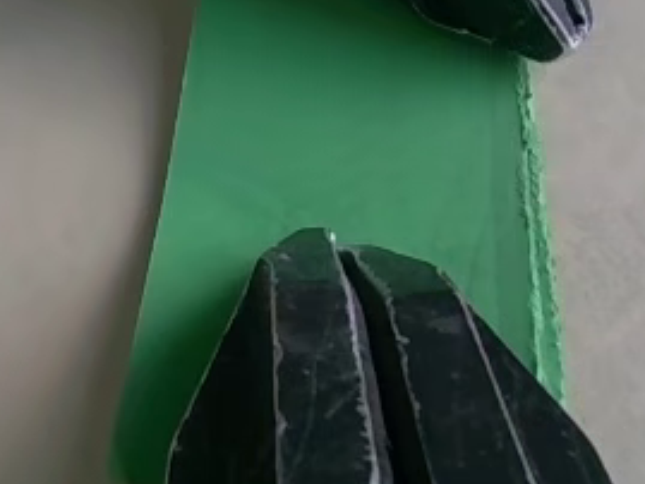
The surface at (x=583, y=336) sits 0.109 metres from the camera.
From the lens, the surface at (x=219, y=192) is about 0.112 metres away.
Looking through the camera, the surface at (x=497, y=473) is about 0.064 metres away.
